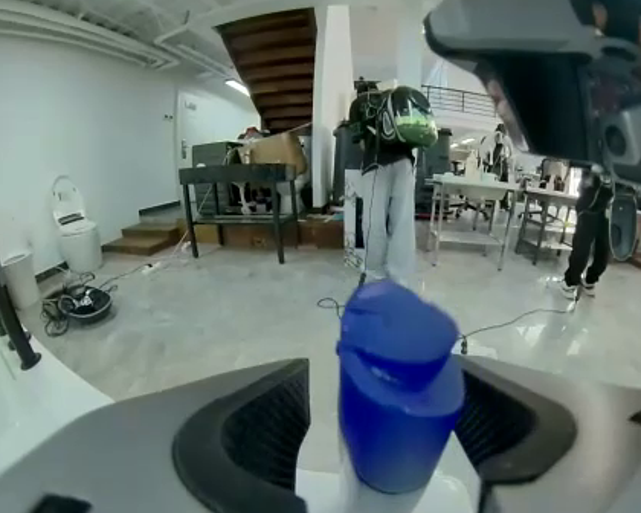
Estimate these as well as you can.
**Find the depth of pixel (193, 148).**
Close to 2.53 meters.

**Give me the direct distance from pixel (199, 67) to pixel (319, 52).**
Best guess: 2.72 meters.

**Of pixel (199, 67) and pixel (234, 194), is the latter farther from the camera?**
No.

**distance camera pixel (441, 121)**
About 6.27 meters.

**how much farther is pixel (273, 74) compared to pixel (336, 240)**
Pixel (273, 74) is 0.51 meters farther back.

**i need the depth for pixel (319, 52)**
It's about 1.91 meters away.

